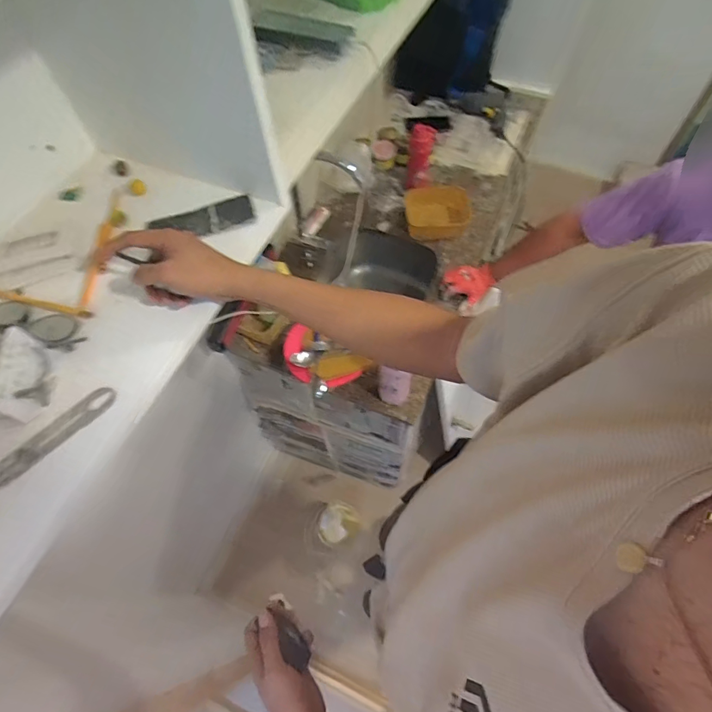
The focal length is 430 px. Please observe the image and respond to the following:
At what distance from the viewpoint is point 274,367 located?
1.242 meters

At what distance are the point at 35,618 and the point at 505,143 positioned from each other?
185.7cm

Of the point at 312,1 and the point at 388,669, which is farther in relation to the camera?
the point at 312,1

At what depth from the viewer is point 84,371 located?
0.500m

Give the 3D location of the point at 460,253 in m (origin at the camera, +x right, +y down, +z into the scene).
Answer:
(0.339, -0.330, 1.412)

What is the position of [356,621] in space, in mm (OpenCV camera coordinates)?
(2, 1066, 1704)

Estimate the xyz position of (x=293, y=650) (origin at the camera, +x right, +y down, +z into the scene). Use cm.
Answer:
(-7.7, 36.4, 52.4)

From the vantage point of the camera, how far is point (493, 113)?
1632 mm

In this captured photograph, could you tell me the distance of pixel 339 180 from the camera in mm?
1444

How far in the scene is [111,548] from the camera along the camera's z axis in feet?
5.004

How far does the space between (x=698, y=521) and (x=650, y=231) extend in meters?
1.091

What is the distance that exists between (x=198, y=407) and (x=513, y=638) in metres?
1.785

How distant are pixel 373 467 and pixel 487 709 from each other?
145.5cm

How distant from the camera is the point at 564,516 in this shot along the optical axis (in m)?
0.236

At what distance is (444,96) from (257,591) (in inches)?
80.70

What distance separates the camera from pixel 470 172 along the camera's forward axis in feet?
5.119

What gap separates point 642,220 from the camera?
3.348 ft

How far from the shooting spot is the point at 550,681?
0.695 feet

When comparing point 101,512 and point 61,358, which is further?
point 101,512

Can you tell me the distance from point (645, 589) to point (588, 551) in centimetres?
3.0

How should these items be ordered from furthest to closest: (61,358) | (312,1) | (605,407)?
(312,1) → (61,358) → (605,407)

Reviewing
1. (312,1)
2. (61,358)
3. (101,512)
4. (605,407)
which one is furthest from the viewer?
(101,512)
